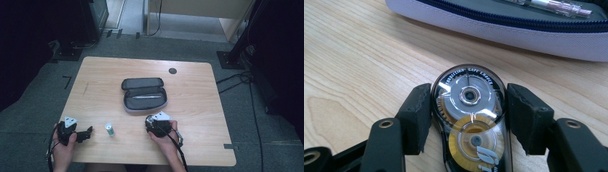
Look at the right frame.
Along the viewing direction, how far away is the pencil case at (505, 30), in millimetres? 107 millimetres
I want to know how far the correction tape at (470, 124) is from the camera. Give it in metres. 0.081 metres
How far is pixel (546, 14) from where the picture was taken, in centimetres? 15.3 centimetres
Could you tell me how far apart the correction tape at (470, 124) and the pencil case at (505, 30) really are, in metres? 0.069 metres
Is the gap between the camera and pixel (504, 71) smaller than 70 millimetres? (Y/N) N
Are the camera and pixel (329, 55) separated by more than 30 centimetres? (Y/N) N
